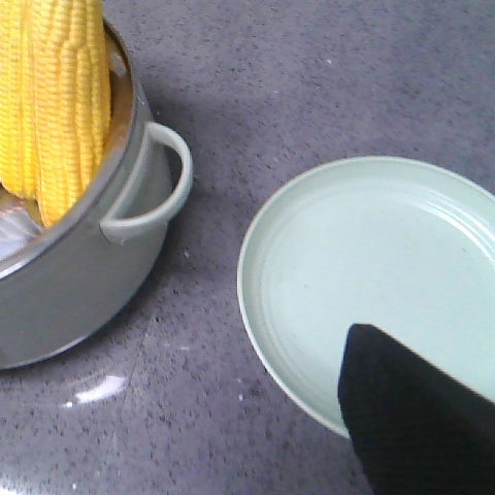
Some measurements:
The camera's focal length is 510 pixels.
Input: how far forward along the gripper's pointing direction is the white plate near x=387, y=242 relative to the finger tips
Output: about 236 mm
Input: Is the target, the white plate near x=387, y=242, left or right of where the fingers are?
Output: right
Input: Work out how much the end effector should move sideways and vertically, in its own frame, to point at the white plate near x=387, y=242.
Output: 154 mm to the right; 69 mm down
